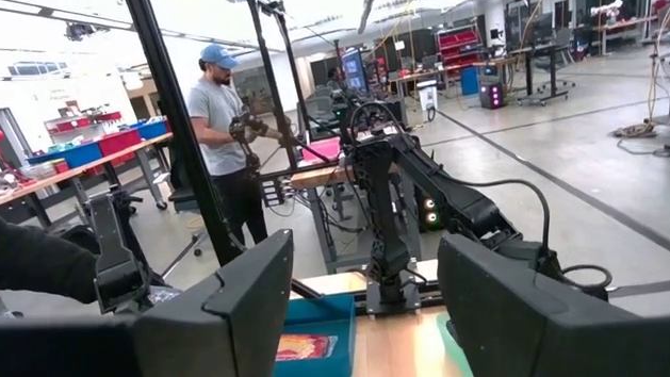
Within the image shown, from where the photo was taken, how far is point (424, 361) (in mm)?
667

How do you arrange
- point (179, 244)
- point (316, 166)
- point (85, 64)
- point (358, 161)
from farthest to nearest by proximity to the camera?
point (85, 64)
point (179, 244)
point (316, 166)
point (358, 161)

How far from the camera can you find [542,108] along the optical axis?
17.519 feet

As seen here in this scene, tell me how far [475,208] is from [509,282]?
0.49m

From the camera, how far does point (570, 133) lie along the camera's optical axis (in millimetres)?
4103

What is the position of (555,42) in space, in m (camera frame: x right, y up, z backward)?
(3.426, 2.275, -5.302)

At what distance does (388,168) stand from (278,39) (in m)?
2.67

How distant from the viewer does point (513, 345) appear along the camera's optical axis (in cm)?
6.8

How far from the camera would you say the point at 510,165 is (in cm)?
362.6

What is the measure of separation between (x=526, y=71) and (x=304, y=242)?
4.83 metres

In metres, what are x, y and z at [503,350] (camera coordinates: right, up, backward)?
(0.035, -0.034, -0.072)

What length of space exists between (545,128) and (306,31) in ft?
11.60

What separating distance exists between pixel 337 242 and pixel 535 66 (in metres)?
5.31

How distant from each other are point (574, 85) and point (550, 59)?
73.7cm

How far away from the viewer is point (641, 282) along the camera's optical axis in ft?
6.02

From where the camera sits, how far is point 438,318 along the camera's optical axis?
68.6 cm

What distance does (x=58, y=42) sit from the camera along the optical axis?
4305 millimetres

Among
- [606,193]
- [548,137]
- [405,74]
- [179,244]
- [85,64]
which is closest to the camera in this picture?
[606,193]

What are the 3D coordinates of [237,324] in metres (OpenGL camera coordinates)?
(-0.017, -0.024, -0.061)

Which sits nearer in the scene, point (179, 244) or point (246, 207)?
point (246, 207)

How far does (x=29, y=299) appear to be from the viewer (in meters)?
3.06

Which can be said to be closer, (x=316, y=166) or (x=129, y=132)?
(x=316, y=166)

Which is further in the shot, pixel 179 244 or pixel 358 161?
pixel 179 244
